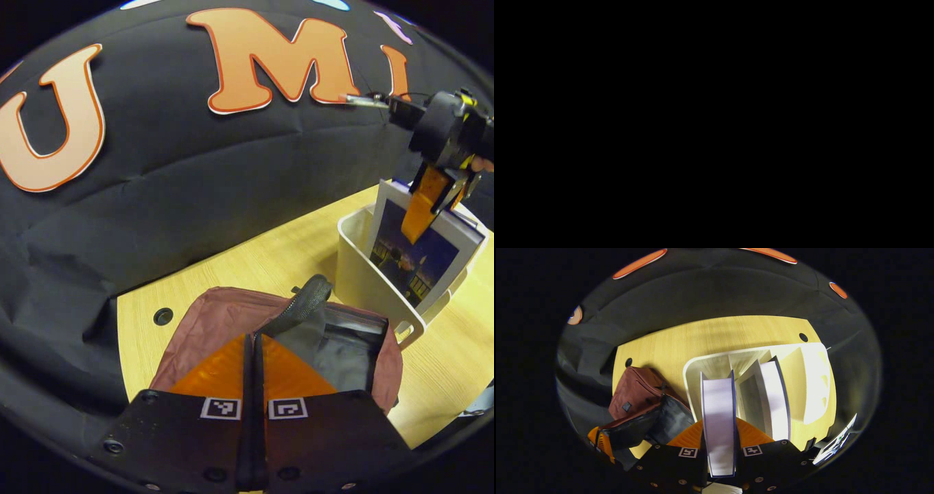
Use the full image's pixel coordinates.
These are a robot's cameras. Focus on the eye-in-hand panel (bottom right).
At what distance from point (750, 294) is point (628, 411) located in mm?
589

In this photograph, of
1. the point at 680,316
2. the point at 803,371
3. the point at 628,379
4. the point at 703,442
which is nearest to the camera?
the point at 703,442

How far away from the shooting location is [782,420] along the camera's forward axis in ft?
0.373

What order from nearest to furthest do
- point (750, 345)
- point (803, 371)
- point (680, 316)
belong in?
point (803, 371)
point (680, 316)
point (750, 345)

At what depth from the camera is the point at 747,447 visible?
6.4 cm

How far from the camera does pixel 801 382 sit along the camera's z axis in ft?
0.661

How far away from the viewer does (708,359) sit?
0.619ft

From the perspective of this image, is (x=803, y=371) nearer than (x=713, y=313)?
Yes

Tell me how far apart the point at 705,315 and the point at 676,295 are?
19.3 centimetres

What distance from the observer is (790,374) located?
244 millimetres

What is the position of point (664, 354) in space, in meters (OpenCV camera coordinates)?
(-0.206, -0.088, 0.405)

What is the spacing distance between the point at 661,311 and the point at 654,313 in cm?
2.2

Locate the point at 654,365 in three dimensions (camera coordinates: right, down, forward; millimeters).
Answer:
(-250, -43, 398)

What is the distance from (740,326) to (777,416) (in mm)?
417

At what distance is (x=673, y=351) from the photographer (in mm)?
406

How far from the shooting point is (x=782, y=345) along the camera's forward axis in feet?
0.594

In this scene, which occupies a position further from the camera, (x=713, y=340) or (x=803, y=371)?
(x=713, y=340)

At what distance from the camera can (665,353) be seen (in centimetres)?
40.5

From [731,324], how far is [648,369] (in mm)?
384

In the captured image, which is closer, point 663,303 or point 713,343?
point 663,303

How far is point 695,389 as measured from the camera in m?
0.228

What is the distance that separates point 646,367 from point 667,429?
29.4 cm

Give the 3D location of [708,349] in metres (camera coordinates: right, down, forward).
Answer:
(-0.029, -0.103, 0.401)
